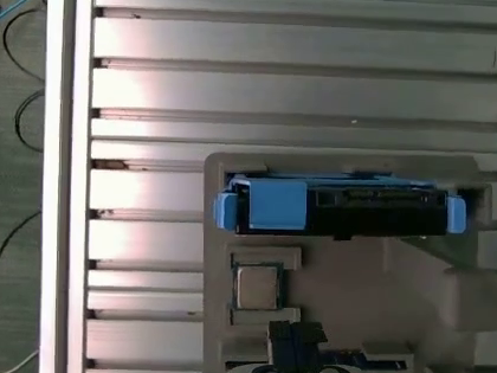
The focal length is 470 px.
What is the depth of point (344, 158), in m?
0.373
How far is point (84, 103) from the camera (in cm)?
36.9
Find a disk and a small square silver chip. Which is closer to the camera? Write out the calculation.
Disk: pixel (343, 207), depth ≈ 22.0 cm
Small square silver chip: pixel (256, 287), depth ≈ 35.5 cm
Depths: 22.0 < 35.5
Closer to the camera: disk
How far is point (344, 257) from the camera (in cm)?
37.0
